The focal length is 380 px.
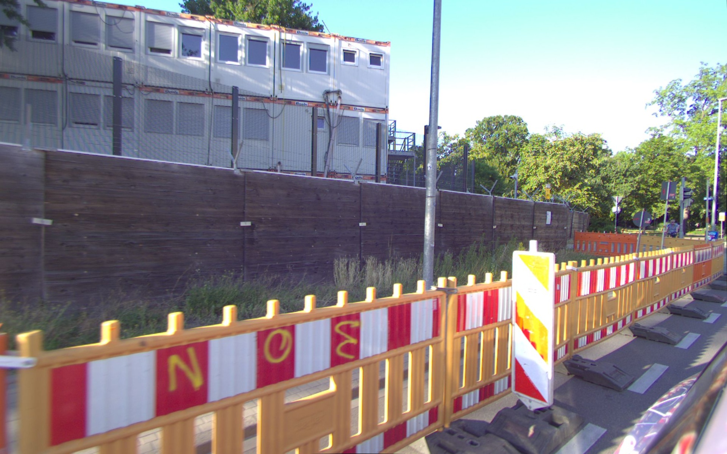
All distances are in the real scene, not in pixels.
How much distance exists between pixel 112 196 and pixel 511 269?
26.3 ft

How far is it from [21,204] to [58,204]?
13.1 inches

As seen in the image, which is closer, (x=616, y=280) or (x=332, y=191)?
(x=616, y=280)

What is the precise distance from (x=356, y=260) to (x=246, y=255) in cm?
225

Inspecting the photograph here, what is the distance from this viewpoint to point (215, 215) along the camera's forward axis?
19.0ft

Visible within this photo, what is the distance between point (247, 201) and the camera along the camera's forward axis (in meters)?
6.07

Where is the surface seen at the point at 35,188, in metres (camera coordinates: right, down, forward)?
(-3.79, -0.39, 4.41)

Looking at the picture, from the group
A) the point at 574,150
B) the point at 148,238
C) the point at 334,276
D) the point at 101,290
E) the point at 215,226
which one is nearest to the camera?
the point at 101,290

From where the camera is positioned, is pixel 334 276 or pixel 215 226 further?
pixel 334 276

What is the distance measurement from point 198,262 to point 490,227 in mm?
7945

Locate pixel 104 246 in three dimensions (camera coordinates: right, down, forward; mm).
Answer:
(-3296, 302, 4881)

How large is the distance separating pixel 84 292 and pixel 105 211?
1013mm

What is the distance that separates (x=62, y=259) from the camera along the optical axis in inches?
181

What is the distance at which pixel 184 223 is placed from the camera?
5.51m

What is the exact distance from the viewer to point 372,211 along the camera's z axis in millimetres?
7822

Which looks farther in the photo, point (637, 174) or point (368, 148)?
point (637, 174)

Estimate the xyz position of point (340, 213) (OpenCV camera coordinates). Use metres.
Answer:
(-0.35, -0.18, 7.32)

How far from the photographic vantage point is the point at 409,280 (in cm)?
793

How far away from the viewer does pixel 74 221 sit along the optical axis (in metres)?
4.65

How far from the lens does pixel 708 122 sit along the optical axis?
150ft

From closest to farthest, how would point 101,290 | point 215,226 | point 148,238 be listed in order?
point 101,290, point 148,238, point 215,226

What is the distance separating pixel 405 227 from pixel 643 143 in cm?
5472

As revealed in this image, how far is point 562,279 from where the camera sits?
879cm
